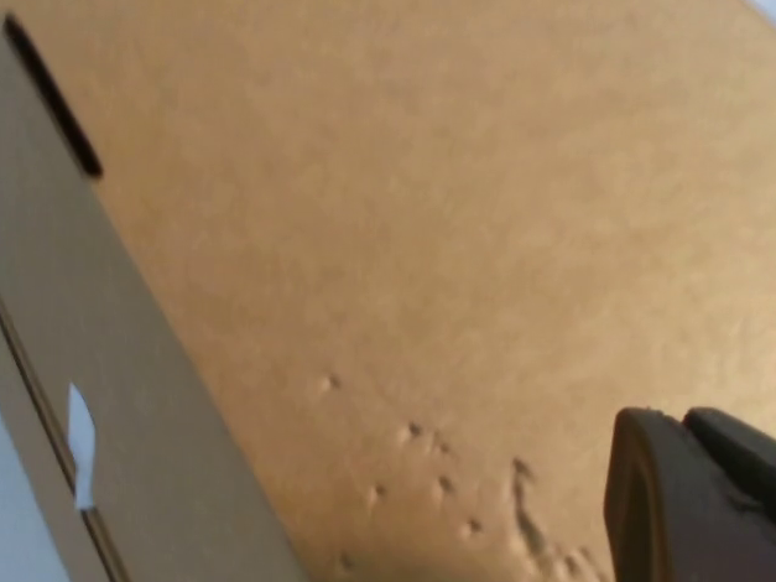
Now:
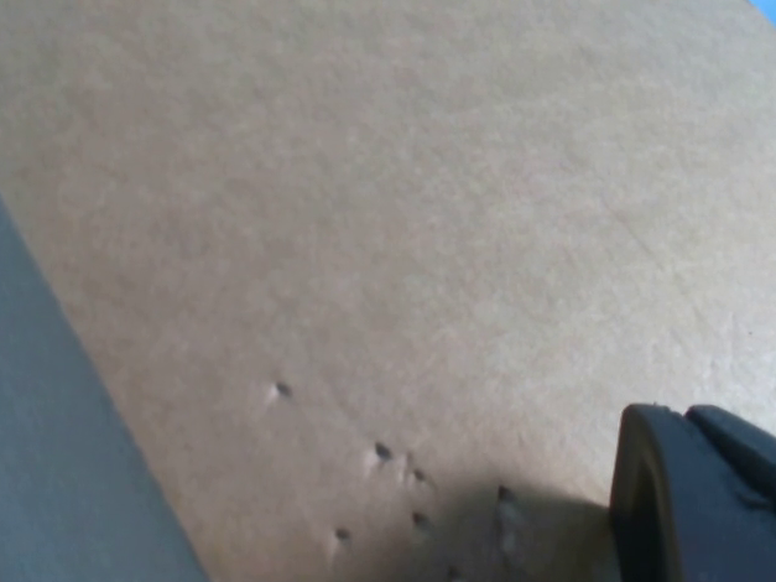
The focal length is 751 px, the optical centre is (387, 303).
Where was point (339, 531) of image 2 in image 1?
[377, 488]
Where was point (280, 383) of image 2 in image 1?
[332, 377]
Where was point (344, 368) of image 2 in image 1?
[384, 365]
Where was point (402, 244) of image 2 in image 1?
[434, 267]
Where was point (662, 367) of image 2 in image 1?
[670, 364]
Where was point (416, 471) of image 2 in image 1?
[442, 445]
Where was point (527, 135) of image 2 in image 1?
[549, 171]
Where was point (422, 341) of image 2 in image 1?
[449, 344]
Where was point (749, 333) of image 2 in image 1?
[759, 334]
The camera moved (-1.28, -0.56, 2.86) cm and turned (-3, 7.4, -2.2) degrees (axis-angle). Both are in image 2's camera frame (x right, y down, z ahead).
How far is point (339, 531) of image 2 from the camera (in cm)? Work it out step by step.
Match in image 1: (377, 488)
Lens distortion: small
Corrected for the turn = (377, 488) rotated by (3, -7.4, 2.2) degrees = (274, 446)
Shift in y = 446 - 531 = -85 px
Pixels from centre = 446 - 303 = 143 px
Depth = (focal length × move down - pixels from centre × move ahead) / shift = (751 × (-0.56) - 143 × 2.86) / (-85) = (-420.56 - 408.98) / (-85) = -829.54 / (-85) = 9.8 cm
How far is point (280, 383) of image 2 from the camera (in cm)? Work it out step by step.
Match in image 1: (332, 377)
Lens distortion: small
Corrected for the turn = (332, 377) rotated by (3, -7.4, 2.2) degrees = (231, 334)
Shift in x = 231 - 280 = -49 px
Pixels from centre = 231 - 387 = -156 px
Depth = (focal length × move right - pixels from centre × move ahead) / shift = (751 × (-1.28) - (-156) × 2.86) / (-49) = (-961.28 - (-446.16)) / (-49) = -515.12 / (-49) = 10.5 cm
